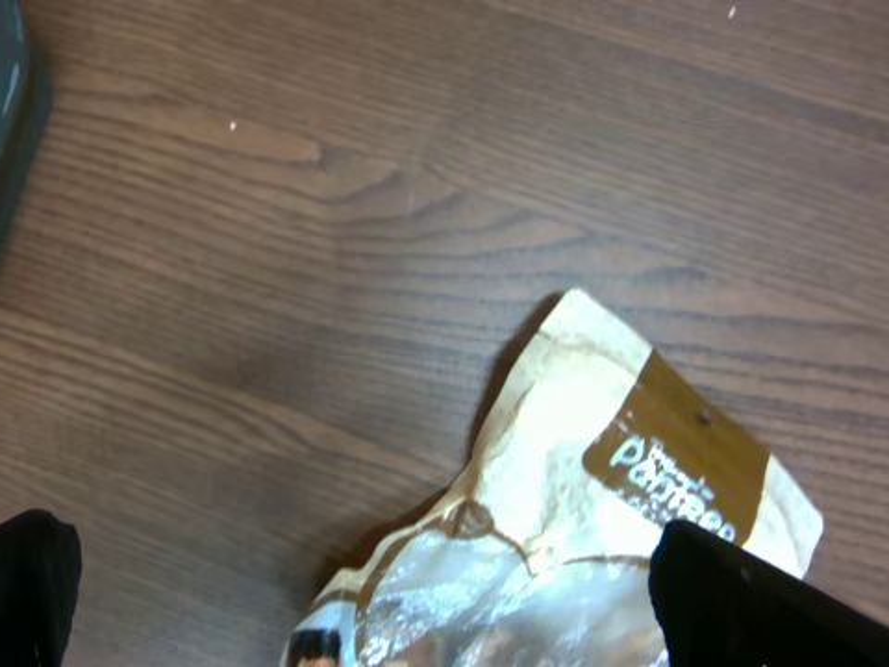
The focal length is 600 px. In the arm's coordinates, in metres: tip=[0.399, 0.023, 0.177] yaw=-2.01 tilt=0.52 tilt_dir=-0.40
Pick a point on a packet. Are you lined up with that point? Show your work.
Packet: at (506, 584)
Spot straight below the gripper: (364, 434)
Error right in the image ≈ 0.060 m
Error up in the image ≈ -0.060 m
Image right, in the arm's axes = (cos(yaw), sin(yaw)) = (cos(-2.01), sin(-2.01)) = (-0.425, -0.905)
Image up, in the arm's axes = (-sin(yaw), cos(yaw)) = (0.905, -0.425)
Move = error right × image right + error up × image up = 0.060 × (-0.425, -0.905) + (-0.060) × (0.905, -0.425) = (-0.080, -0.029) m
Goal = tip + move = (0.399, 0.023) + (-0.080, -0.029) = (0.319, -0.006) m
Length of the move = √((-0.080)² + (-0.029)²) = 0.085 m
Lined up (within 0.02 m)? 0.085 ≥ 0.02, so no
